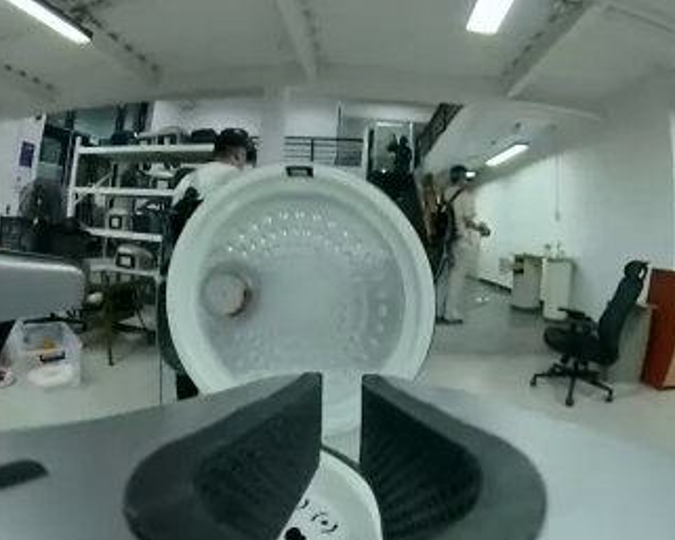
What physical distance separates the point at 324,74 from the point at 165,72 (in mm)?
1929

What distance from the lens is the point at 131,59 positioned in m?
2.559

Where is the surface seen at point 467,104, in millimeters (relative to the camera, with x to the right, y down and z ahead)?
(1404, -1751, 2933)

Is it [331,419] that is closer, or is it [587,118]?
[331,419]

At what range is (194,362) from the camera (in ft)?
1.011

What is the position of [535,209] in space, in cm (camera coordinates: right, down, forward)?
(293.6, -84.0, 416.0)

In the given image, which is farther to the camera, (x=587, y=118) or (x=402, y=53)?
(x=587, y=118)

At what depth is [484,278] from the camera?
4.626 meters

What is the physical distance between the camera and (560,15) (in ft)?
5.079

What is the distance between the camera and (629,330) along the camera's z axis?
6.983 feet

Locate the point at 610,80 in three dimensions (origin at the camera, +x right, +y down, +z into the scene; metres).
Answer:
(2.781, -1.816, 2.211)

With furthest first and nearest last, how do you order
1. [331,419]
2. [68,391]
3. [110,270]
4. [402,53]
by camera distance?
[110,270] > [402,53] > [68,391] > [331,419]

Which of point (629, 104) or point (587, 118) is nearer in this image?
point (629, 104)

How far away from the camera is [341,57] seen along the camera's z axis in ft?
8.780

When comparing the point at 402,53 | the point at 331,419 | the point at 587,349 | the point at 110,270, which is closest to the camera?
the point at 331,419

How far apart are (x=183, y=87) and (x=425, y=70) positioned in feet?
8.853

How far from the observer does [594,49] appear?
1.829 m

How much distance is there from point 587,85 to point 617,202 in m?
1.276

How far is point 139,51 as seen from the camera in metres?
2.519

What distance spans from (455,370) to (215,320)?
2.782m

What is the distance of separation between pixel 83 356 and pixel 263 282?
2.967 metres

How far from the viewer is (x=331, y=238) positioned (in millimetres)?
294

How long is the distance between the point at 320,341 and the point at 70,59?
14.383ft
